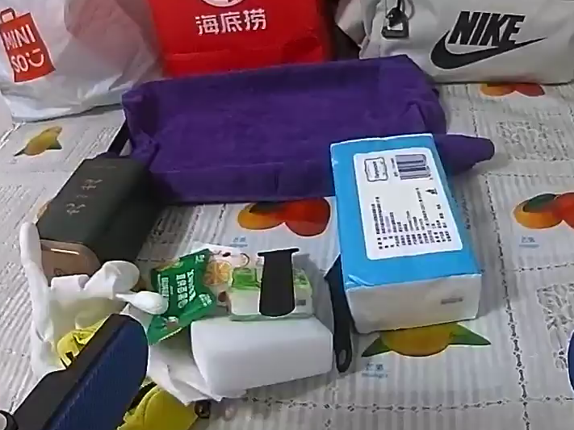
(1) Let's figure out how wide the blue tissue pack at (408, 260) is. (in centimeters)
Solution: 8.6 centimetres
(2) checking depth order, the blue tissue pack at (408, 260) or the purple towel at (247, 133) nearer the camera?
Solution: The blue tissue pack
(3) Judging from the image, how far is the blue tissue pack at (408, 260) from the purple towel at (247, 133)? (in centimeters)
Solution: 30.0 centimetres
